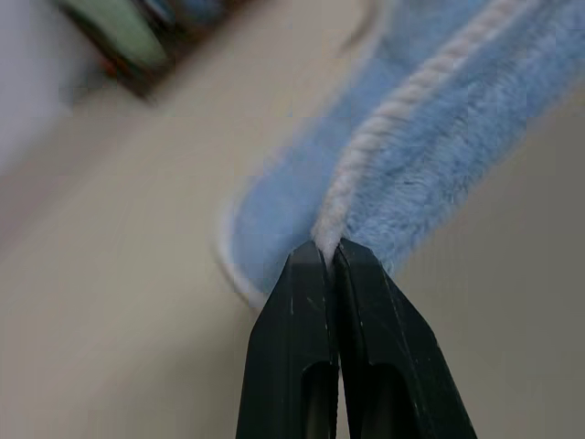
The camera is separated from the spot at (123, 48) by 351 mm.
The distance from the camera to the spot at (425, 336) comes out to 64 mm.
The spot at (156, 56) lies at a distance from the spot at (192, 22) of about 58 mm.
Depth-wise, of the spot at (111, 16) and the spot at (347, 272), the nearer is the spot at (347, 272).
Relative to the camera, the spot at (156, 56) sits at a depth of 363 mm.
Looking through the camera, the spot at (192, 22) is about 382 mm away.
